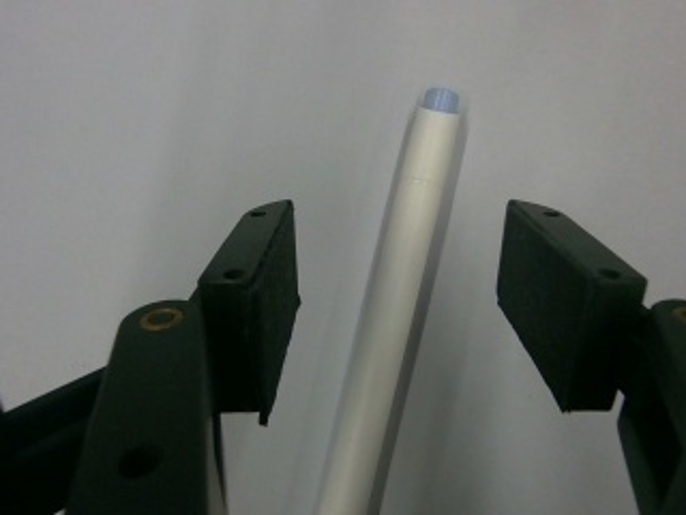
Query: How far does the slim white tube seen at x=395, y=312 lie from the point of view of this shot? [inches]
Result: approximately 5.1 inches
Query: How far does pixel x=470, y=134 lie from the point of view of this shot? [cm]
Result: approximately 14.2 centimeters
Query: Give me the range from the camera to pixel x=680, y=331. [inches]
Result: approximately 2.7 inches
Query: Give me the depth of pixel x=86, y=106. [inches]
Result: approximately 6.5 inches
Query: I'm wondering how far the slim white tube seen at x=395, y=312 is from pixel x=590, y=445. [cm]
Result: approximately 6.7 centimeters
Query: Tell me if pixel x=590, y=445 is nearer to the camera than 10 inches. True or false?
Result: true
